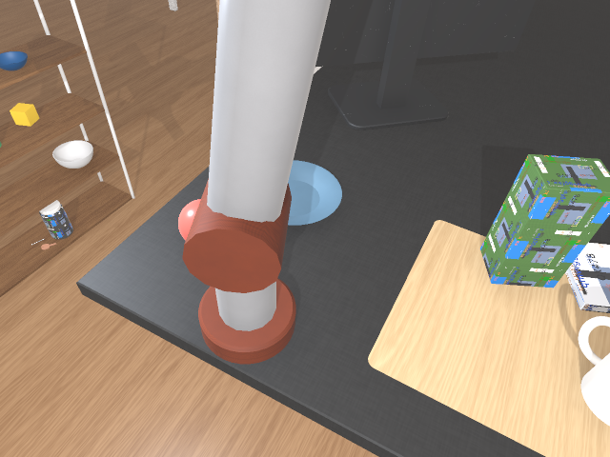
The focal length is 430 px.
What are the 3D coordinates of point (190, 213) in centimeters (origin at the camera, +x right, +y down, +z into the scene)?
(-15.1, -1.9, 57.0)

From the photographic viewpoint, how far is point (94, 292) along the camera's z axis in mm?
553

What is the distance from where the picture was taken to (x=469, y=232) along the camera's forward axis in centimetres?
66.1

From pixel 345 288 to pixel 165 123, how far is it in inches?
78.11

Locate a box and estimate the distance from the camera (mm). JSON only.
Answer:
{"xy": [546, 220], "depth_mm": 505}

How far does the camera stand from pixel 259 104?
0.925 ft

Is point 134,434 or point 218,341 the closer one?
point 218,341

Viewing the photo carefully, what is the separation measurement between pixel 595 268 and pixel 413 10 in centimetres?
50.7

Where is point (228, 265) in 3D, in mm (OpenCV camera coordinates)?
(-67, 32, 381)

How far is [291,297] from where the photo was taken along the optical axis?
519 mm

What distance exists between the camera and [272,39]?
25.1 centimetres

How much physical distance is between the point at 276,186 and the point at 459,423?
1.065 ft

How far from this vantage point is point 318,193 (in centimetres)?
70.0

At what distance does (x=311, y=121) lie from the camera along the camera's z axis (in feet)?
2.812

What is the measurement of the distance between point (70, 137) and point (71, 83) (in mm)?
572

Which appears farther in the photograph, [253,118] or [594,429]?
[594,429]

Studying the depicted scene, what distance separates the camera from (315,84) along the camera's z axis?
964 millimetres

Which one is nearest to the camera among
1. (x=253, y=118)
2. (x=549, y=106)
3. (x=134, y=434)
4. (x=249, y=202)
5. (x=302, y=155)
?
(x=253, y=118)
